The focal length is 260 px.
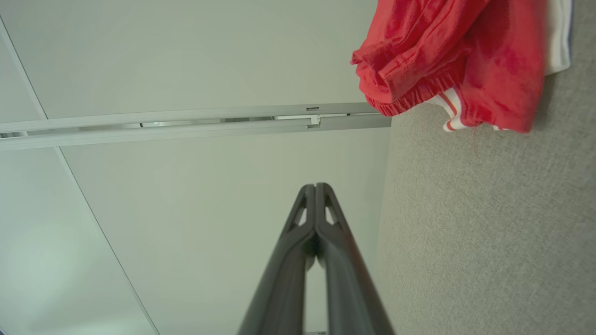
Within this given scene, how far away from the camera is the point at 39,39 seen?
1.622 feet

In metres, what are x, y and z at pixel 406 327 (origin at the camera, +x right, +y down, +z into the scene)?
(0.136, 0.200, 0.316)

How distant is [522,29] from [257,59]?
460mm

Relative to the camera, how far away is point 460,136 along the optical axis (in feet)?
0.64

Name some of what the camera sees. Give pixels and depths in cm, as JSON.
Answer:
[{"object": "garment", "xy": [445, 48], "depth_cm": 13.5}]

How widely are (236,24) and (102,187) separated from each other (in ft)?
1.56

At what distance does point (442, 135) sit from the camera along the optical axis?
0.721 ft

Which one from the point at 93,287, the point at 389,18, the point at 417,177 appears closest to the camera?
the point at 389,18

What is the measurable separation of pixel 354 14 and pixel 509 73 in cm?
43.5

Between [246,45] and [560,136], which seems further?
[246,45]

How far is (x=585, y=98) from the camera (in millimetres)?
106

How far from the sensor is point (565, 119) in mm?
116

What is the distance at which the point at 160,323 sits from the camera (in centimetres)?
77.5

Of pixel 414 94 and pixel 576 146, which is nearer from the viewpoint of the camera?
pixel 576 146

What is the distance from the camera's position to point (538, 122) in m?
0.13

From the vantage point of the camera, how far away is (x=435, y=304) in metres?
0.24

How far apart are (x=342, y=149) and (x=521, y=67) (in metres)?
0.46

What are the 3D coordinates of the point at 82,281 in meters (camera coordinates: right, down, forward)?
(-0.593, 0.315, 0.712)
